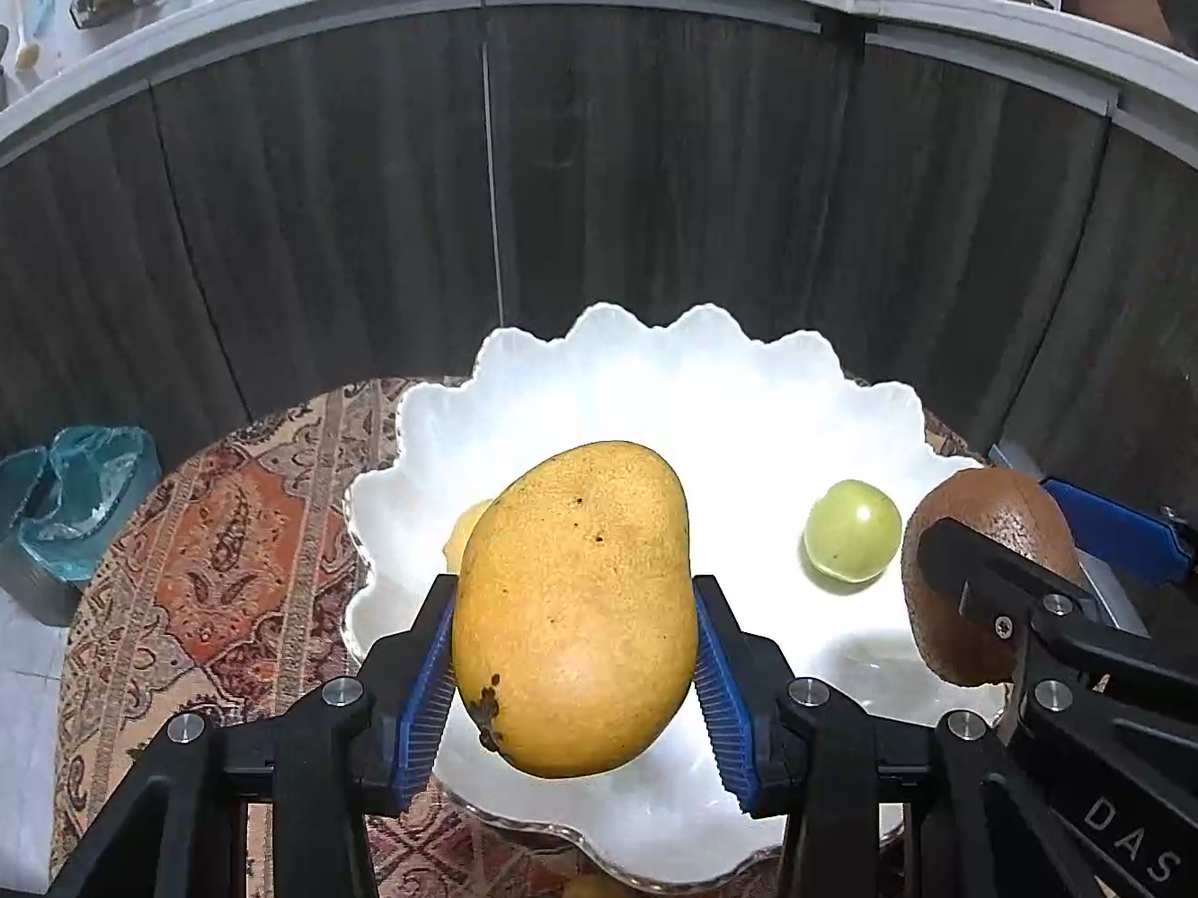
Q: Jaw opening for the yellow mango, in m? Roughly is fine.
A: 0.04 m
Q: Let me check the distance from the small green fruit seen at (853,531) to the patterned cloth seen at (240,520). I need it in m. Roughly is fine.
A: 0.32 m
